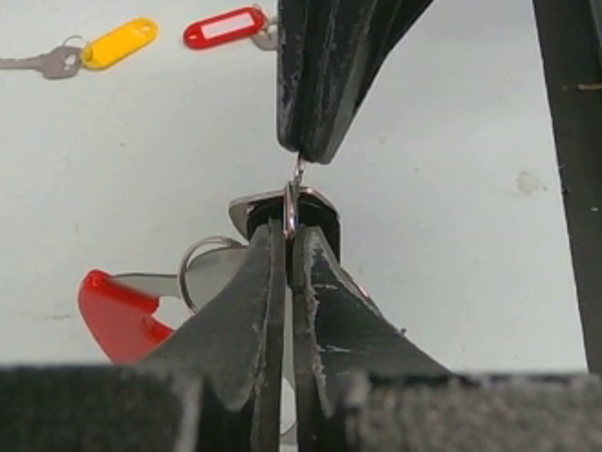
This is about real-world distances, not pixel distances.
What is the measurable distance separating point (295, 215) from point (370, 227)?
187mm

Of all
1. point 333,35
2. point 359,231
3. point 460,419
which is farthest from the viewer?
point 359,231

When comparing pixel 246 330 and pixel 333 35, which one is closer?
pixel 246 330

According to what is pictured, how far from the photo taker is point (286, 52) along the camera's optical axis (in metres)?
0.138

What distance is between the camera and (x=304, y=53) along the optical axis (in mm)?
135

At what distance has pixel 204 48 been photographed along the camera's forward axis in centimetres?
40.4

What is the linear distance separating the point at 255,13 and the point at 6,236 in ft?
0.614

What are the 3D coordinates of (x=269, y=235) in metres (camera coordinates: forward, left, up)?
(0.137, 0.006, -0.002)

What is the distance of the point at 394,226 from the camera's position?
0.335m

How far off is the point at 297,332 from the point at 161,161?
0.924 ft

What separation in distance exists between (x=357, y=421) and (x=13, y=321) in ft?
1.026

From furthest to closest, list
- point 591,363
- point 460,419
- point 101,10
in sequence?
point 101,10
point 591,363
point 460,419

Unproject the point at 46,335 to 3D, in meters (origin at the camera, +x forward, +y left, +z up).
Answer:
(0.314, 0.110, -0.047)

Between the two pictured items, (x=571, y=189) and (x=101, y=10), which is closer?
(x=571, y=189)

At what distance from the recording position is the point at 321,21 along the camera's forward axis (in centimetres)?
13.1

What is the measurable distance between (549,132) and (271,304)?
0.969 ft

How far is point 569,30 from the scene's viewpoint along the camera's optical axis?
415 mm

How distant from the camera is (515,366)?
29.8 centimetres

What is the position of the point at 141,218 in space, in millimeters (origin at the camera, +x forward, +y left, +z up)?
(344, 77, 4)

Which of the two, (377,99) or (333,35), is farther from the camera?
(377,99)

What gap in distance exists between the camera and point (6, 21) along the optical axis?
42.6 cm

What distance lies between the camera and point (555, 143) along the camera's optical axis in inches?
14.40

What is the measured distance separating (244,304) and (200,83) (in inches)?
12.06
